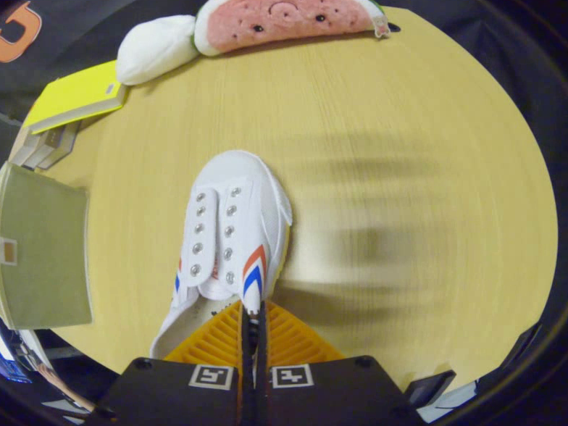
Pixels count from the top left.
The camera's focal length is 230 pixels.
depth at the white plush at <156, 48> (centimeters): 23.7
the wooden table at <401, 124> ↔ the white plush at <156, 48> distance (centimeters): 38.2
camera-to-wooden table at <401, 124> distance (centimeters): 21.5
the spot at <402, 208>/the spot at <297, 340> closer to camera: spot at <297, 340>
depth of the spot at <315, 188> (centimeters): 22.0
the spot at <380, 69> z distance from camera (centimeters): 23.5
